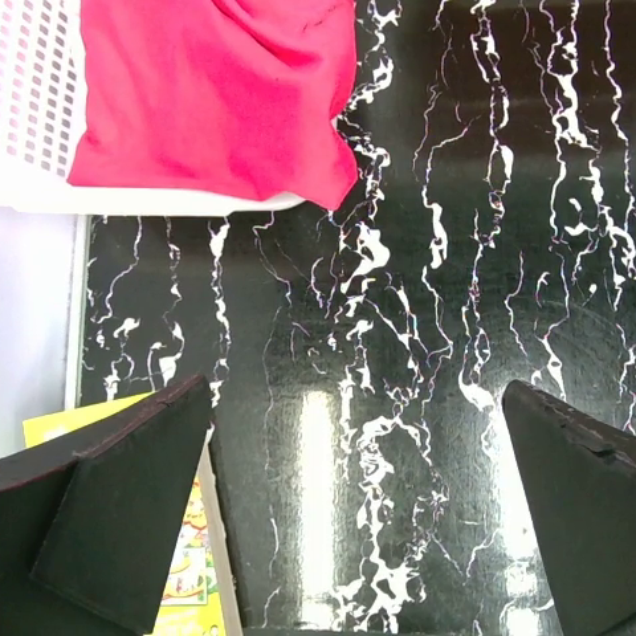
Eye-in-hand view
the red cloth at (216, 96) fingertip range:
230 millimeters
end effector lateral offset to the white basket at (12, 89):
255 millimeters to the left
